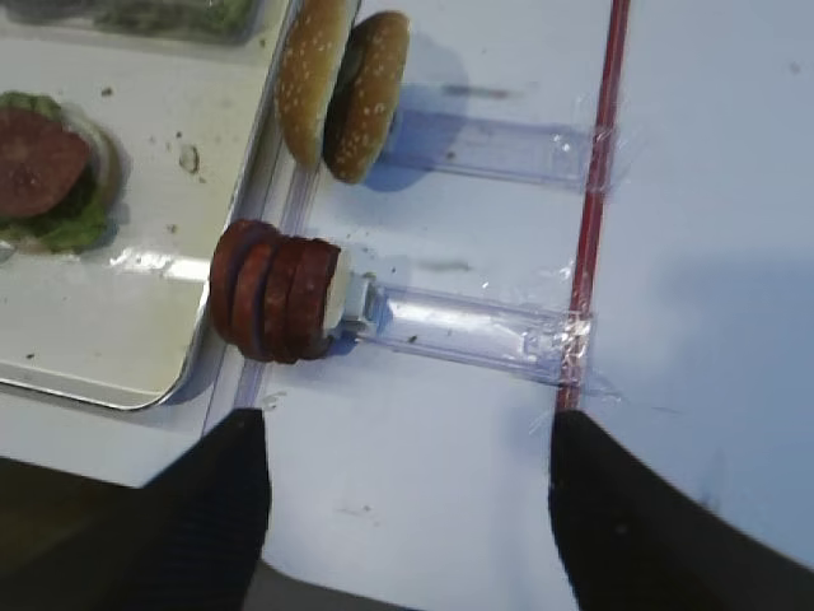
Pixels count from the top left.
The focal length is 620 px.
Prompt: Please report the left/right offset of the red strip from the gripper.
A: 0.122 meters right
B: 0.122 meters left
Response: A

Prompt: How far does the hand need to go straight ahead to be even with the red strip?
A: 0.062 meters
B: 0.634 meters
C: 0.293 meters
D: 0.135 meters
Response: C

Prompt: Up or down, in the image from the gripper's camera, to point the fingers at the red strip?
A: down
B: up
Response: B

